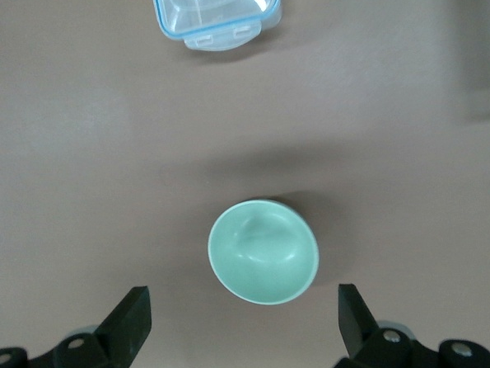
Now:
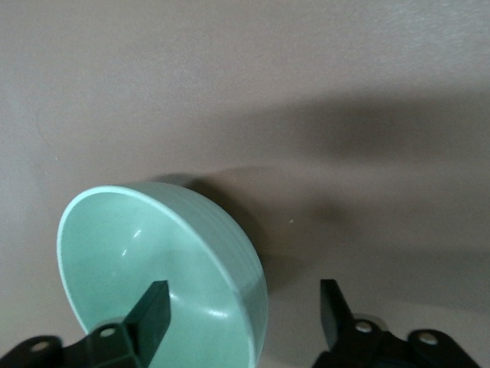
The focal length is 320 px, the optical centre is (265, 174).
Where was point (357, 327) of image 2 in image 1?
on the gripper
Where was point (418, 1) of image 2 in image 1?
[362, 132]
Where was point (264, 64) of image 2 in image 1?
[306, 149]
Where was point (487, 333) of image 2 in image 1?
[392, 246]
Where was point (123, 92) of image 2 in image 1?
[230, 157]
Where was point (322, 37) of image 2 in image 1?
[330, 140]
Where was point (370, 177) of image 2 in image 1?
[348, 191]
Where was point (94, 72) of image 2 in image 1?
[212, 147]
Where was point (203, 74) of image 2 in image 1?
[277, 151]
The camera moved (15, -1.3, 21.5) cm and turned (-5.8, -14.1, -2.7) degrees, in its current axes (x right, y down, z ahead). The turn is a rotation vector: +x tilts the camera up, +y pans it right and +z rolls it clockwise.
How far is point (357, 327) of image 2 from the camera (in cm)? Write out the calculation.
Match in image 1: it moves with the camera, so can't triangulate
Estimated depth ≈ 10.8 cm
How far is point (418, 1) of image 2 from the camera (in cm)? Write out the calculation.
Match in image 1: (362, 132)
Lens distortion: small
Without the rotation = (362, 132) rotated by (5.8, 14.1, 2.7) degrees = (463, 99)
Disparity in y = 99 - 1 = 98 px
Pixels from centre = 99 - 174 = -75 px
Depth = (focal length × move down - pixels from centre × move ahead) / disparity = (320 × (-1.3) - (-75) × 21.5) / 98 = (-416 - (-1612.5)) / 98 = 1196.5 / 98 = 12.2 cm
